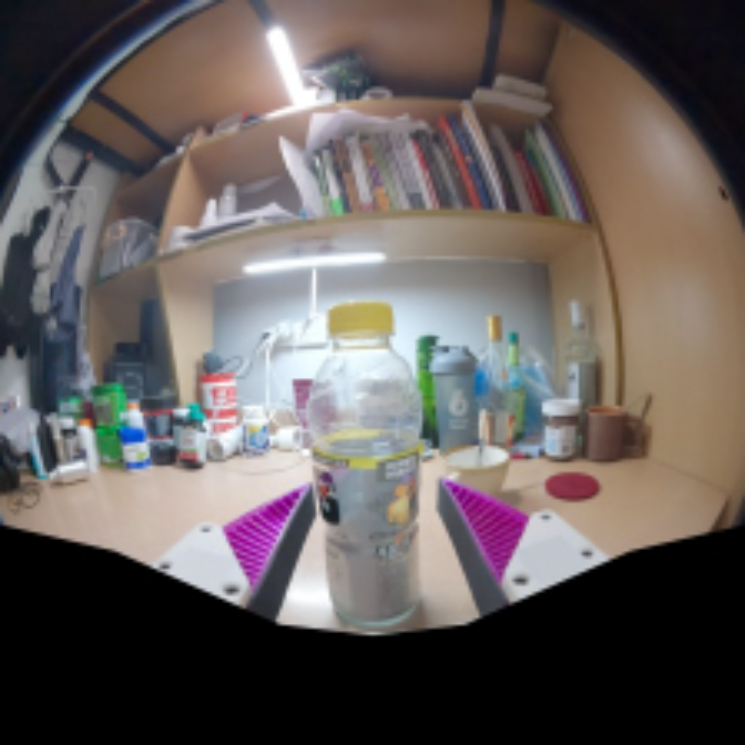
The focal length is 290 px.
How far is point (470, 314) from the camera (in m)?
0.826
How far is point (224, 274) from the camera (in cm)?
69.6
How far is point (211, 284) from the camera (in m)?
0.749
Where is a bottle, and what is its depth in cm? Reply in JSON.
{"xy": [364, 467], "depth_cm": 14.5}
